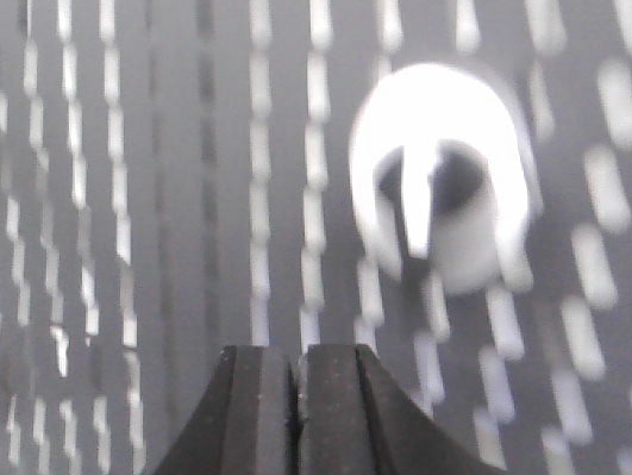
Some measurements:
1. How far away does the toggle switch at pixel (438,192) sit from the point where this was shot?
About 13.8 cm.
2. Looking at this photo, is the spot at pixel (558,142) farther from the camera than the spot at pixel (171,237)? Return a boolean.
False
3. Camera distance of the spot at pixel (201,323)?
About 17.4 cm.
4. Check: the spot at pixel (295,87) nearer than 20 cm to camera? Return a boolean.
True
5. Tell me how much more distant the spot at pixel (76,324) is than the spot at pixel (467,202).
About 5.3 cm.
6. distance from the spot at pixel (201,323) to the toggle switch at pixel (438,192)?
About 8.1 cm.
